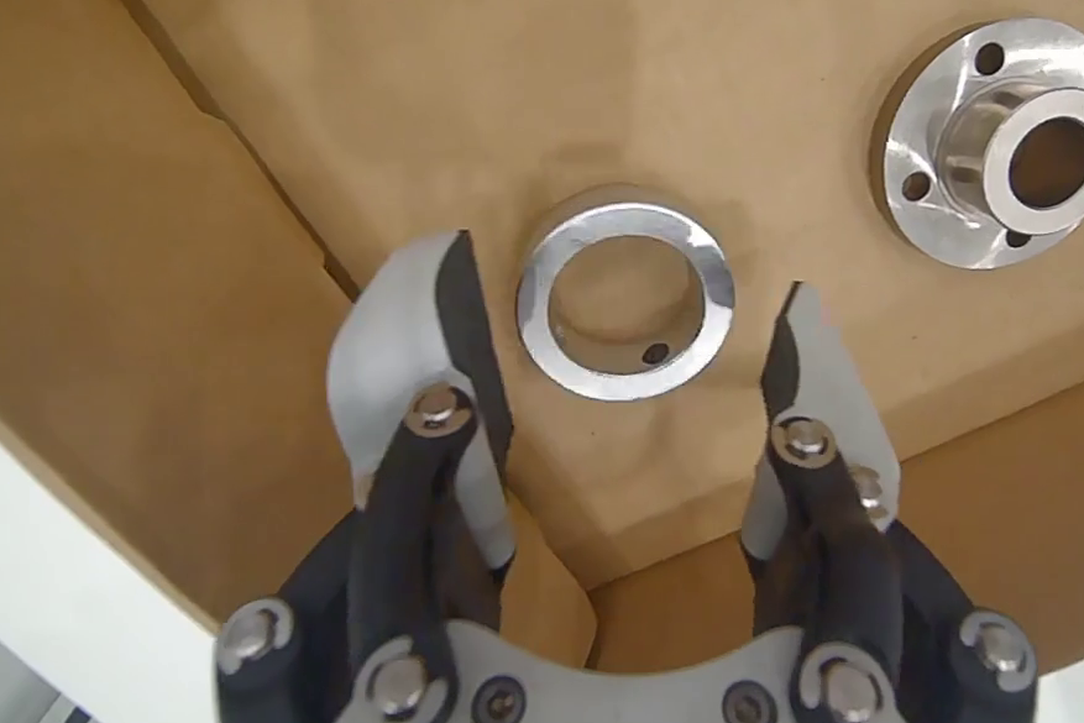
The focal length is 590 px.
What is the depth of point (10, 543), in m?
0.170
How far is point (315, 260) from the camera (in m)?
0.137
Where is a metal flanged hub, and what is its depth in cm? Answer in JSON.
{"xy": [1003, 143], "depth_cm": 11.5}
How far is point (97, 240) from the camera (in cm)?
10.0
